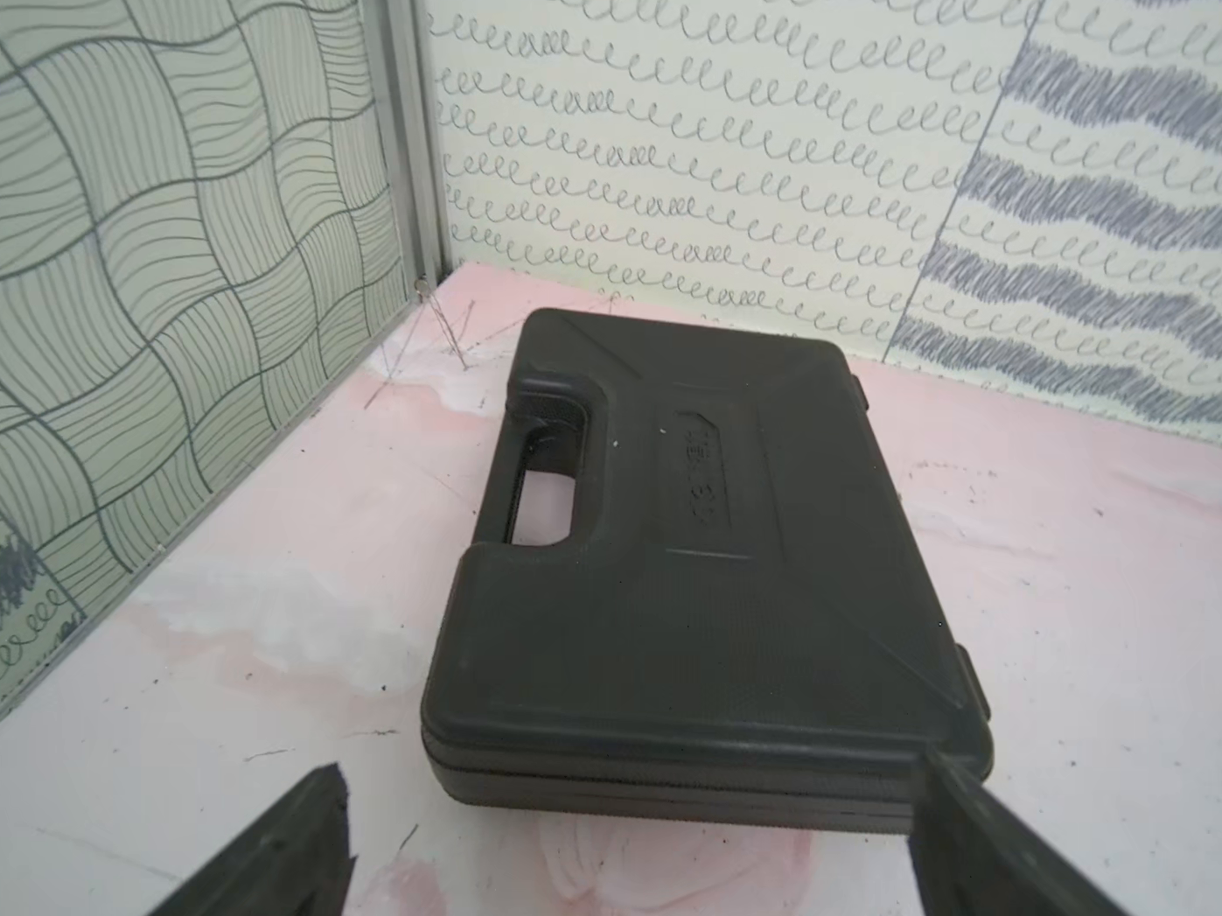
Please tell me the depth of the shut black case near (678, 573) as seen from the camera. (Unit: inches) Approximately 8.5 in
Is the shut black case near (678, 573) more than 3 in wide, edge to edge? Yes
